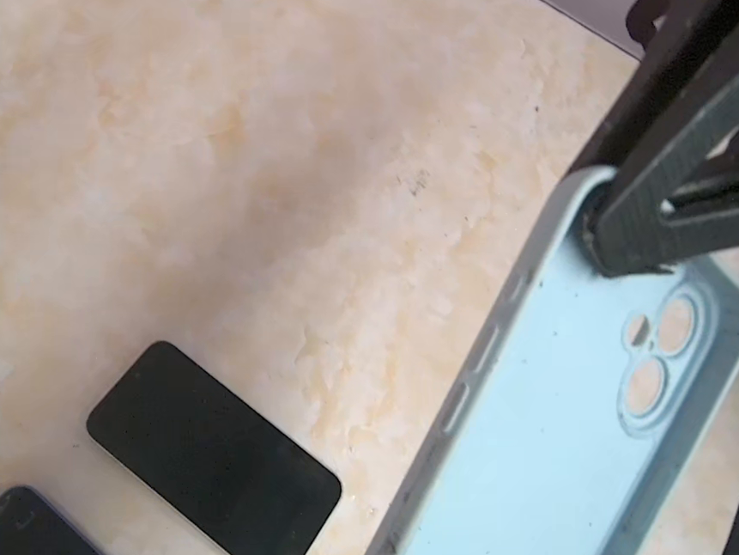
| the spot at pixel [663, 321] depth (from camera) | 15.6 centimetres. |
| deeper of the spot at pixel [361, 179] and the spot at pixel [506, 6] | The spot at pixel [506, 6]. |
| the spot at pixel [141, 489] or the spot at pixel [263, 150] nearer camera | The spot at pixel [141, 489]. |
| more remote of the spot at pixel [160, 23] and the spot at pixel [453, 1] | The spot at pixel [453, 1]. |
